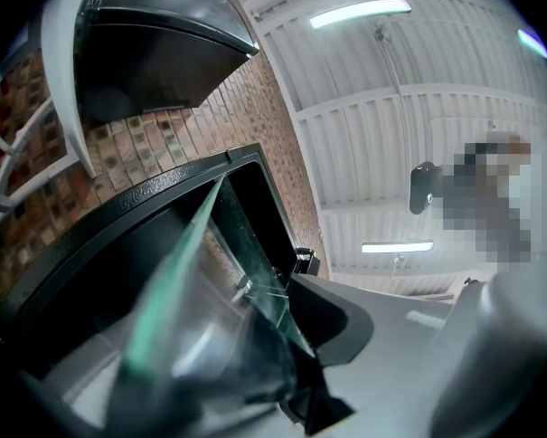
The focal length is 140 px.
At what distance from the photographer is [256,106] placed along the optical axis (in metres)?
0.847

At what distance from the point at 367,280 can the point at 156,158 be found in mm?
4063

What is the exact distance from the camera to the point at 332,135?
161.8cm

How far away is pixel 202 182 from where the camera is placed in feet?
0.563

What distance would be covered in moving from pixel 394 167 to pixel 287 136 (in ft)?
5.161

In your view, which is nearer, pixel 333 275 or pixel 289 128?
pixel 289 128

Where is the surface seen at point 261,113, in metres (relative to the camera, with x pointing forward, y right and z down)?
(0.904, -0.096, -0.832)

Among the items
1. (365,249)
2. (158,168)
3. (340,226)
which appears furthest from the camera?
(340,226)

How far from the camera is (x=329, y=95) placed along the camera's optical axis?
131.4cm

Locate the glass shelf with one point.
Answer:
(180, 280)

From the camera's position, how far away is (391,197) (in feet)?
5.560

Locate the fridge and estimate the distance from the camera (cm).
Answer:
(156, 195), 12.2 cm

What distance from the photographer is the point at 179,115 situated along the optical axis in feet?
1.401

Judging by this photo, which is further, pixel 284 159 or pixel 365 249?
pixel 365 249

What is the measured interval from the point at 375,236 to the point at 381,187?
0.967 metres

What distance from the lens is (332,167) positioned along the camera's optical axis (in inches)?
74.37

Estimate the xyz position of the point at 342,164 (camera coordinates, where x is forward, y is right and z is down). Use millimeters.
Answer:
(1787, 1013, -799)

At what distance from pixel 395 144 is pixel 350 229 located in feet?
5.231

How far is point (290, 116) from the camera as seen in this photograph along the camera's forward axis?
1345 millimetres
